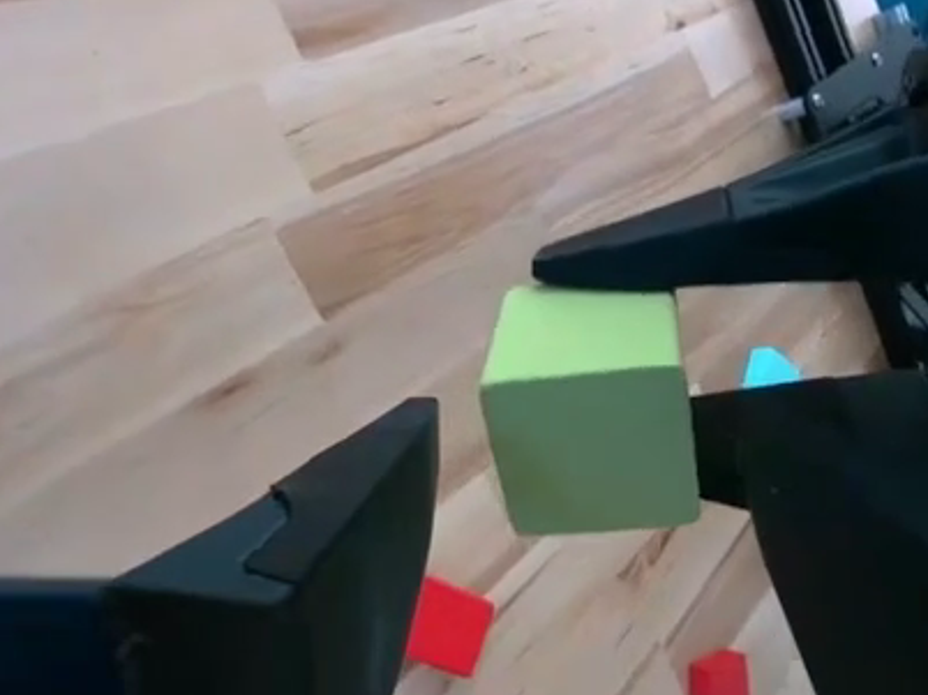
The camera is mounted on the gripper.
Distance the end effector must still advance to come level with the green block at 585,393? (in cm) approximately 0.8cm
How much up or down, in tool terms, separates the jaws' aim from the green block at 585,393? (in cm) up: 0.3cm
